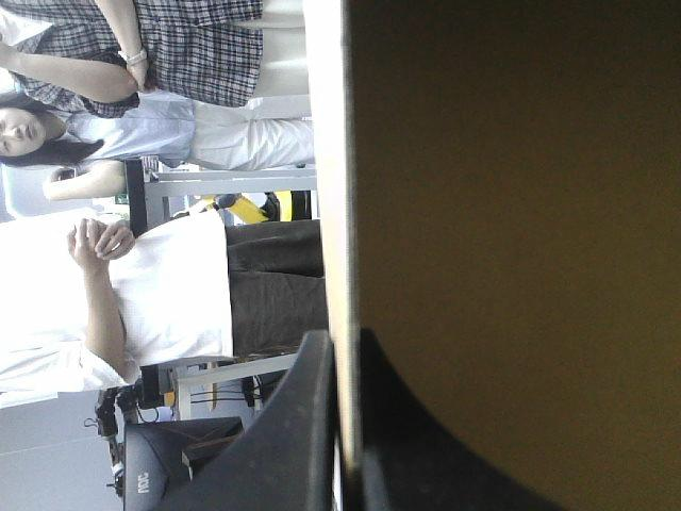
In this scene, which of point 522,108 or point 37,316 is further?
point 37,316

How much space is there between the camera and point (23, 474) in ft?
8.446

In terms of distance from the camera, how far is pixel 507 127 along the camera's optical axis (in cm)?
14.3

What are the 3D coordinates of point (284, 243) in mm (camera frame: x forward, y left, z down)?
(1344, 132, 36)

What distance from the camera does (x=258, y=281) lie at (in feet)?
4.235

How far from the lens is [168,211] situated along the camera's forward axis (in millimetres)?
1512

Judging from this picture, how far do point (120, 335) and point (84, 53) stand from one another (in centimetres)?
63.8

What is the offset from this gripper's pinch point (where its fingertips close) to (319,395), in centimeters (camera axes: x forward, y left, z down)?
(-3.3, 0.4, -0.4)

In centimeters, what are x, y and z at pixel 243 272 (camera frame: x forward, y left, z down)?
(129.7, 23.0, 10.6)

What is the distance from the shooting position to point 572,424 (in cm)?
15.6

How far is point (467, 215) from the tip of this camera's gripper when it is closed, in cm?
5.7

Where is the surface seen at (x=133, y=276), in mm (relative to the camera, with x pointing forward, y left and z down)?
(1228, 471, 109)

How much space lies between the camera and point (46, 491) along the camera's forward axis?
2.570m

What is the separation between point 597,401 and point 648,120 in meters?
0.082

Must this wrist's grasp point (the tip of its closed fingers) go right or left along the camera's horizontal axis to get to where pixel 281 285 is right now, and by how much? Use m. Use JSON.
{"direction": "left", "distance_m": 0.138}

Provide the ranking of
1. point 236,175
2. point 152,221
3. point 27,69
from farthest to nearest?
1. point 236,175
2. point 152,221
3. point 27,69

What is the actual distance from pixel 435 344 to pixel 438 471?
0.087 m

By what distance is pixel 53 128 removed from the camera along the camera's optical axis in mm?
1466

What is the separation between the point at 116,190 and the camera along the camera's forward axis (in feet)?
4.928

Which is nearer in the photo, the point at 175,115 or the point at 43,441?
the point at 175,115

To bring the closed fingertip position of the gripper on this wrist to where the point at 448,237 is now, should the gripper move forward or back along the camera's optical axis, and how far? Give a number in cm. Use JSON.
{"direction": "forward", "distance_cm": 2.8}

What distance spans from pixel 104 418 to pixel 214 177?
78.3 centimetres

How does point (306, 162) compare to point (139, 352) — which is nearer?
point (139, 352)

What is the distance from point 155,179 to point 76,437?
184.4 cm

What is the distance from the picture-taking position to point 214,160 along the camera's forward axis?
1.648m

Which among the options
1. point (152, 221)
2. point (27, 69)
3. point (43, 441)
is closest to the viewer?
point (27, 69)

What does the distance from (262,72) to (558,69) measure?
1181 millimetres
